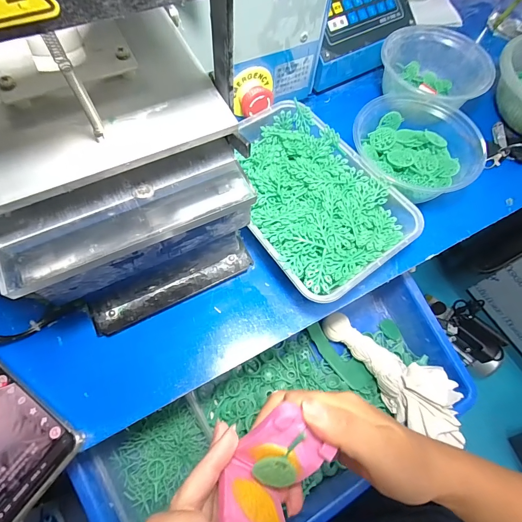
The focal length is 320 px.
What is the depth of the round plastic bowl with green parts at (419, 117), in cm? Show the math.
Opposite edges: (354, 144), (486, 144)
Real span ≈ 15.2 cm
Span in the image = 486 - 354 = 132 px
Depth = focal length × real span / span in the image = 320 × 15.2 / 132 = 36.8 cm
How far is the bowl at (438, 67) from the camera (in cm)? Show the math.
Opposite edges: (381, 52), (496, 75)
Real span ≈ 15.3 cm
Span in the image = √((496 - 381)² + (75 - 52)²) = 117 px
Depth = focal length × real span / span in the image = 320 × 15.3 / 117 = 41.8 cm
